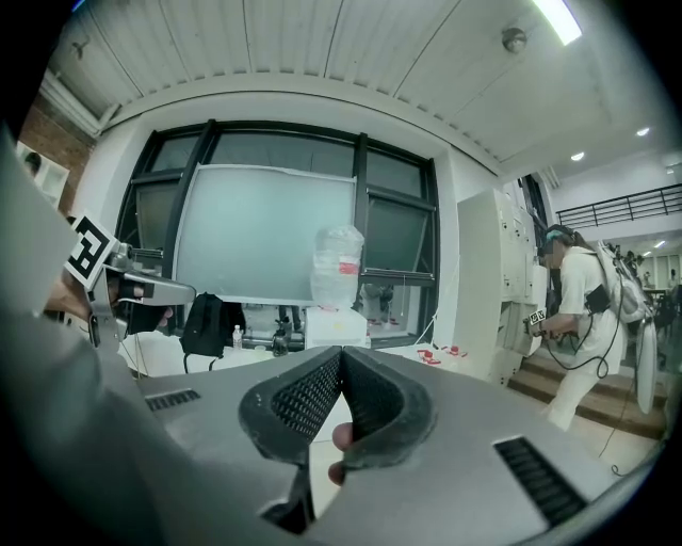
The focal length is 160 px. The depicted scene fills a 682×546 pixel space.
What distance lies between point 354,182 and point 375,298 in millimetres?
1196

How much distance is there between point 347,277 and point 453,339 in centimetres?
129.4

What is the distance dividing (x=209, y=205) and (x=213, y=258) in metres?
0.500

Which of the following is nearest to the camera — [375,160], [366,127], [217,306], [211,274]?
[217,306]

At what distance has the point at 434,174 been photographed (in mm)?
1662

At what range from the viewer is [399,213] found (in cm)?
163.6

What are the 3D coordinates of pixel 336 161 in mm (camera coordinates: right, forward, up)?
(-62, 1535, 1116)

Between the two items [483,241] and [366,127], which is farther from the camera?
[366,127]

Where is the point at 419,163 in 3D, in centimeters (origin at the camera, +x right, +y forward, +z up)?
(100.7, 177.9, 134.5)

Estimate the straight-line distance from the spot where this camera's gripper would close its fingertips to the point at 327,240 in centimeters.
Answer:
73.5

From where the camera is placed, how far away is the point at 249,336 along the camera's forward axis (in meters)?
1.326

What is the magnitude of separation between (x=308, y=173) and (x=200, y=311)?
1.512 meters

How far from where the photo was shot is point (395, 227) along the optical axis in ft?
5.345

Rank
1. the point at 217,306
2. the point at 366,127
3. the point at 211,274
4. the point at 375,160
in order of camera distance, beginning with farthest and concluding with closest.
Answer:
the point at 375,160, the point at 366,127, the point at 211,274, the point at 217,306

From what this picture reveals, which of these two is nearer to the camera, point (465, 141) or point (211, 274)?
point (211, 274)

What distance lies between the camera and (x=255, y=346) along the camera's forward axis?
47.43 inches

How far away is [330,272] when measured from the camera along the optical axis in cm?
80.3

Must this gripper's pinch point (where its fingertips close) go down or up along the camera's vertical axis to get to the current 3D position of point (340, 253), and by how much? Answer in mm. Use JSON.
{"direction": "up", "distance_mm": 122}

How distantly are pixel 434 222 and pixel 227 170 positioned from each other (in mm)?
2216

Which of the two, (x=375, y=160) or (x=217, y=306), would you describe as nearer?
(x=217, y=306)

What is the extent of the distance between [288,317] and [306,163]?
1.527 metres

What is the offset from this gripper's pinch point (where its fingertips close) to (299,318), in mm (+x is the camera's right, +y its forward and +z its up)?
(-391, 1354, -434)

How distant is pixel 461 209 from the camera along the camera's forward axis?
132.4cm

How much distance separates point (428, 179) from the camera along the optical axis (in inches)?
68.34

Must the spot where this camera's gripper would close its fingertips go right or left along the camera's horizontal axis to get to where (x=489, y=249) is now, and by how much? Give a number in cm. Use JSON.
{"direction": "right", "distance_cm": 120.5}

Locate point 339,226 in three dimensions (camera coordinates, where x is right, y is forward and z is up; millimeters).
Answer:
(-14, 828, 210)

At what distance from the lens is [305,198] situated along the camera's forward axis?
1.388m
